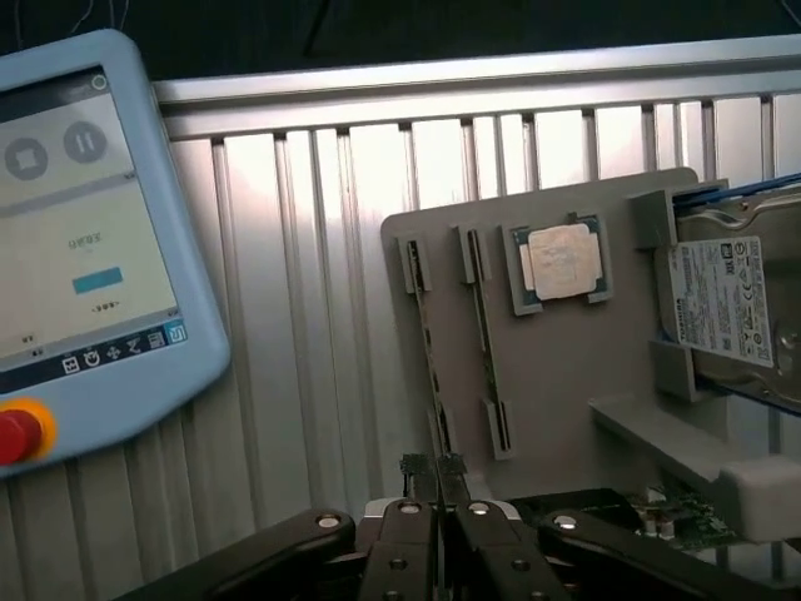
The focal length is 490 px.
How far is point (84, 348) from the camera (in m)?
0.28
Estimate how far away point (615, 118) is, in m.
0.32
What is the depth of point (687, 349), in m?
0.29
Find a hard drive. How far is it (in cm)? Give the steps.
Position in the image: (730, 281)
Endpoints: (727, 200), (727, 390)
Apparent size = 390 - 200 = 190 px
Physical size ≈ 10.2 cm
Distance from the camera = focal length · physical size / apparent size = 490 · 10.2 / 190 = 26.3 cm
